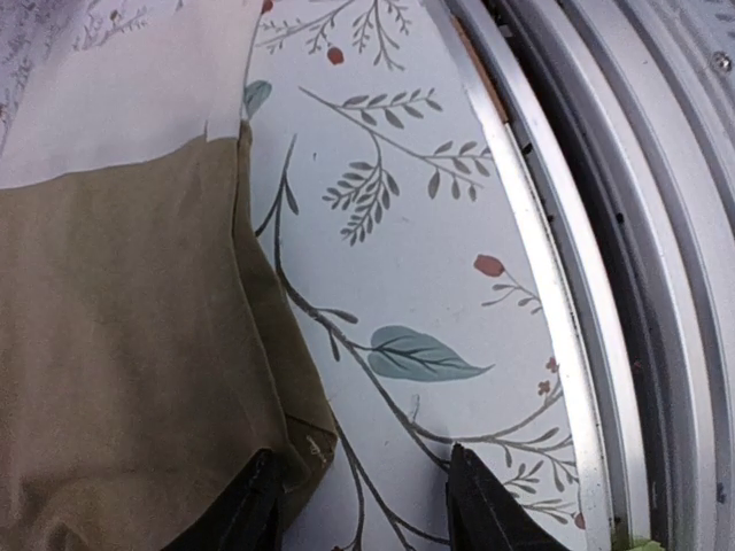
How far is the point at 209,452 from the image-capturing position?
0.099 metres

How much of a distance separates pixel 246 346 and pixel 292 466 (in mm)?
37

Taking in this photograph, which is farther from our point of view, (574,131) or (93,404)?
(574,131)

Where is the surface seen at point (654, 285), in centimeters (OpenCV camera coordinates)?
(9.4, 0.5, 10.4)

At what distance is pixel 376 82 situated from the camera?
11.9 cm

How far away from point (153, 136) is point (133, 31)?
0.071 m

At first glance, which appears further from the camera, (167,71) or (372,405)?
(167,71)

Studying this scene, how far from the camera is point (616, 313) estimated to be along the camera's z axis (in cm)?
11.6

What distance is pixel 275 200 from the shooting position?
11.7 centimetres

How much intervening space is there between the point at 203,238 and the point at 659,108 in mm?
161

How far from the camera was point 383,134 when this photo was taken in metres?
0.116

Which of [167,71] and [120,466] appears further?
[167,71]

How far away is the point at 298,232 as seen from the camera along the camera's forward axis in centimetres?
11.5

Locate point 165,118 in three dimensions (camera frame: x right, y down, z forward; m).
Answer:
(-0.075, -0.057, 0.128)

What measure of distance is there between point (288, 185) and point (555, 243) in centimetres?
9.3

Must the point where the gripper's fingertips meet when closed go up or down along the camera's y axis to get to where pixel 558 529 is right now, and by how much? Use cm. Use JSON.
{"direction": "down", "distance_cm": 2.8}

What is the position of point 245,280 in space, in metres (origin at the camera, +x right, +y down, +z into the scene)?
(-0.033, 0.003, 0.107)

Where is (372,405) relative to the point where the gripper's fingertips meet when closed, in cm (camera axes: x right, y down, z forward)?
(0.2, -1.4, 1.1)

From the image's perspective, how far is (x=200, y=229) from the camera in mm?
108

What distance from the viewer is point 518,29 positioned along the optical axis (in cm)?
13.5

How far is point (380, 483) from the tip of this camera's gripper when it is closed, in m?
0.013

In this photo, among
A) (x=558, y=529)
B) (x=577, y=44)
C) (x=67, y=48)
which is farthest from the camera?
(x=67, y=48)

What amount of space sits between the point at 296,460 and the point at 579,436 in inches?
3.26

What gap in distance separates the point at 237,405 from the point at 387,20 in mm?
137

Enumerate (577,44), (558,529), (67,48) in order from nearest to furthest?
(558,529)
(577,44)
(67,48)

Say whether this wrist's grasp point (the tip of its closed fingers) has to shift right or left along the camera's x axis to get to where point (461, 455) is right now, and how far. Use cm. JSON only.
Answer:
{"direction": "right", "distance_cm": 2.3}

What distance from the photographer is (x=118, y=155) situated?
129 mm
